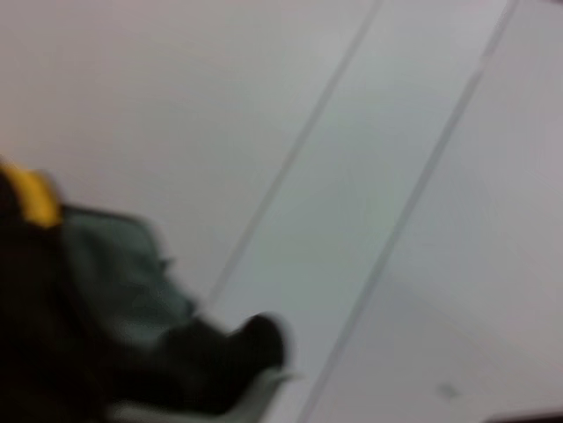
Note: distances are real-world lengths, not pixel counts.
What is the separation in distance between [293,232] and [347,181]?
13.4cm

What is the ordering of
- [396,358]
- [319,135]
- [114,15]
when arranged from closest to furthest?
1. [114,15]
2. [319,135]
3. [396,358]

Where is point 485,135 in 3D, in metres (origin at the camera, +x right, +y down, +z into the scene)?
(0.402, -0.152, 1.038)

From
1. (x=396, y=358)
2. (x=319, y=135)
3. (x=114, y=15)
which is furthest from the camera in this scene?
(x=396, y=358)

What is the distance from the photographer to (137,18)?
48.0 centimetres

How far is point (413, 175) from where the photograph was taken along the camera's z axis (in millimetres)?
994

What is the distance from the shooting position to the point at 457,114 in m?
1.056

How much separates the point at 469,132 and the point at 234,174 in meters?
0.607

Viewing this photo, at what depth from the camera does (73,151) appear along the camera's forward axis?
1.533ft

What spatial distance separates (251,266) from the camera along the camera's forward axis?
702mm

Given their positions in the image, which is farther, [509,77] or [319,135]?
[509,77]

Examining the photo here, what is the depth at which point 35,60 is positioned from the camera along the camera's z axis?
0.425 metres

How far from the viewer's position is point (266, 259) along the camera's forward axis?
72.3 centimetres

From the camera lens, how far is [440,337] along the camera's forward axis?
0.941 metres

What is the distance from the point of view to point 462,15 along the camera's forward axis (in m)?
0.950

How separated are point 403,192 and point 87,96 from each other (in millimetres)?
657

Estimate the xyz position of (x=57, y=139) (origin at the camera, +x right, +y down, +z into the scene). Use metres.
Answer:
(-0.184, -0.063, 0.456)

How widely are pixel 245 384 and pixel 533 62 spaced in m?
1.001

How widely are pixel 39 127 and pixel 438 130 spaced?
0.772 meters

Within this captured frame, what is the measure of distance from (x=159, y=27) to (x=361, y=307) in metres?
0.649

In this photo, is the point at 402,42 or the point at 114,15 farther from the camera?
the point at 402,42

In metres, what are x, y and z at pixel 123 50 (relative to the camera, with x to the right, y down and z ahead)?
(-0.135, -0.145, 0.478)

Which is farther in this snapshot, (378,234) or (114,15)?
(378,234)
